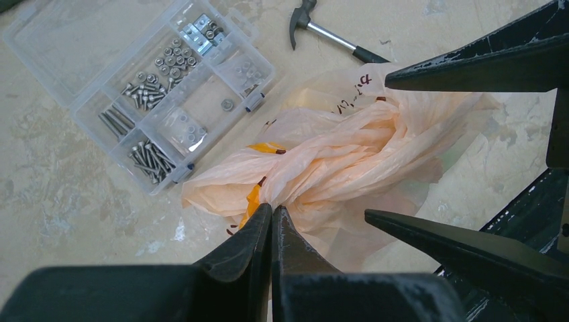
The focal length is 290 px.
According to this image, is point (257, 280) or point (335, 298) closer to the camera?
point (335, 298)

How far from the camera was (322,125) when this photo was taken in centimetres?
21.7

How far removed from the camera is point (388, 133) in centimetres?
17.7

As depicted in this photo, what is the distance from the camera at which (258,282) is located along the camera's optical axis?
8.2 centimetres

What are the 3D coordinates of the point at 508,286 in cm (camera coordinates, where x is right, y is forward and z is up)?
(7.4, 9.6, -4.1)

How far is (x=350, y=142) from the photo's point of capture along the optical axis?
0.16m

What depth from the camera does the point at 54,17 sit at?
0.35 metres

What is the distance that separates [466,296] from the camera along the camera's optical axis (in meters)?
0.35

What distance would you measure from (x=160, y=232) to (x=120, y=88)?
0.18m

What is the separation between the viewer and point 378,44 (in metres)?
0.36

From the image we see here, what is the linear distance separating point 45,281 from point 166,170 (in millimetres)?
329

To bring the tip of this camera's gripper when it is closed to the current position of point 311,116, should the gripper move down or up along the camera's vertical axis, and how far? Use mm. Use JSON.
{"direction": "up", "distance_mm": 60}

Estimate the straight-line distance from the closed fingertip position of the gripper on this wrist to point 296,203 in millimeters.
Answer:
14

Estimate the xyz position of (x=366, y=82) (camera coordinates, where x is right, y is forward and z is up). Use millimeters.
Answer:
(57, 210, 59)

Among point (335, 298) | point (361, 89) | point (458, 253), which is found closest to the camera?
point (335, 298)

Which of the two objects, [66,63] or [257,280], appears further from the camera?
[66,63]

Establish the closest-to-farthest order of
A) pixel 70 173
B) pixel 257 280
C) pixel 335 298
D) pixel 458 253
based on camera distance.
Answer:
1. pixel 335 298
2. pixel 257 280
3. pixel 458 253
4. pixel 70 173

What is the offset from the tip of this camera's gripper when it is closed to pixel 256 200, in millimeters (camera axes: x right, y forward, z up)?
(-10, 8, 4)

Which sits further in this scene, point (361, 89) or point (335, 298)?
point (361, 89)

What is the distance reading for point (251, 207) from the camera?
16.0 cm

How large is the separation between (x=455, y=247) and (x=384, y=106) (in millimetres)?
98

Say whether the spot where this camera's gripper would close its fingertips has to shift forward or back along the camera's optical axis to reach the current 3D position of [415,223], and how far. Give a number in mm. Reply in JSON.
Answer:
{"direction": "back", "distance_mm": 19}

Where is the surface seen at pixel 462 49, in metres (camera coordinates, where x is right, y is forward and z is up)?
(0.072, 0.118, 0.047)

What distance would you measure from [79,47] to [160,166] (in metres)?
0.18

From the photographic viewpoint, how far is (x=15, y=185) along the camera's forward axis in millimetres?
351

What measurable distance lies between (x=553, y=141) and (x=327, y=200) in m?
0.11

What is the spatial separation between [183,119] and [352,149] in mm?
254
